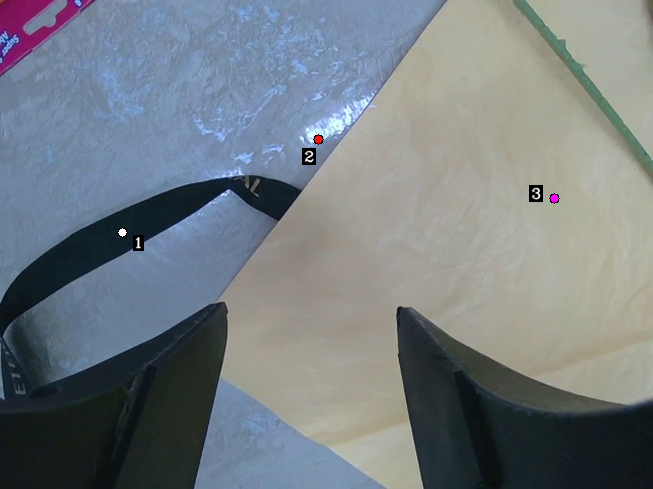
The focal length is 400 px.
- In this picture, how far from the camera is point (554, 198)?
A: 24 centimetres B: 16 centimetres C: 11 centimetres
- A
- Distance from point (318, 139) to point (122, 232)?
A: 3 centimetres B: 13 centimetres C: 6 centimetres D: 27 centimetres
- B
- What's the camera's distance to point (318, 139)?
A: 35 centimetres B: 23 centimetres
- B
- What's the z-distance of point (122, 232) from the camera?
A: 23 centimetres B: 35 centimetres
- A
